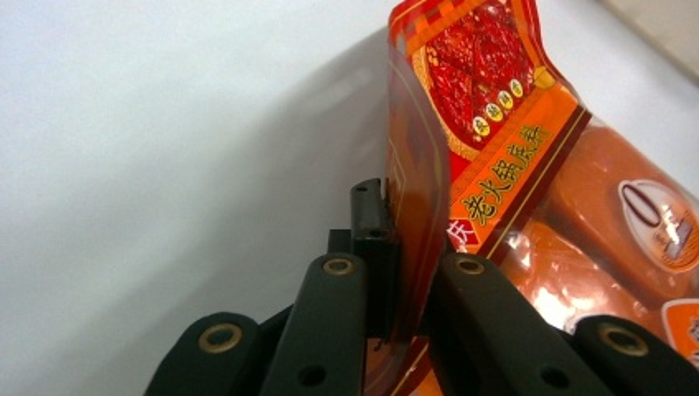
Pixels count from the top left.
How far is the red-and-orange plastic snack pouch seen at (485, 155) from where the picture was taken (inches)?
4.8 inches
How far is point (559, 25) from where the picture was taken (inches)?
8.5 inches
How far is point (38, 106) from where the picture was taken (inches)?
4.3 inches
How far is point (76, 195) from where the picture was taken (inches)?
4.0 inches
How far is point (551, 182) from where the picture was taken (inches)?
4.6 inches
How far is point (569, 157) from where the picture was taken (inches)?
5.0 inches
